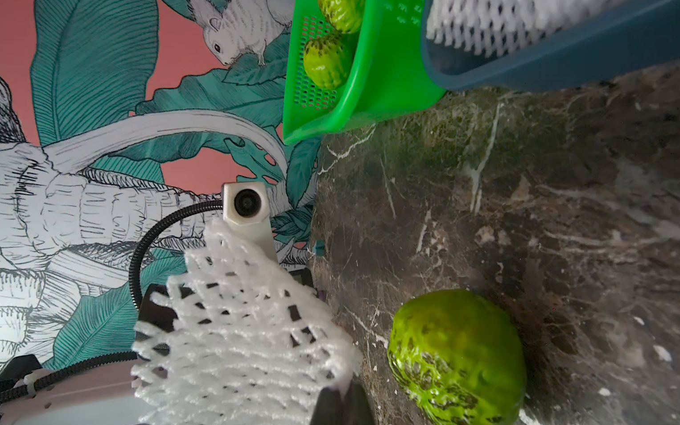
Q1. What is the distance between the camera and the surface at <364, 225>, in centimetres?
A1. 39.4 centimetres

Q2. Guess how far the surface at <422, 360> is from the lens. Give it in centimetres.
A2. 14.9 centimetres

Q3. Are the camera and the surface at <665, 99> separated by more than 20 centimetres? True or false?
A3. false

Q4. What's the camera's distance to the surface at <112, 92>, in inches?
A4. 22.5 inches

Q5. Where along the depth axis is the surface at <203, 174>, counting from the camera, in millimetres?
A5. 641 millimetres

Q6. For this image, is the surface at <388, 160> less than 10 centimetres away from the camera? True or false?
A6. false

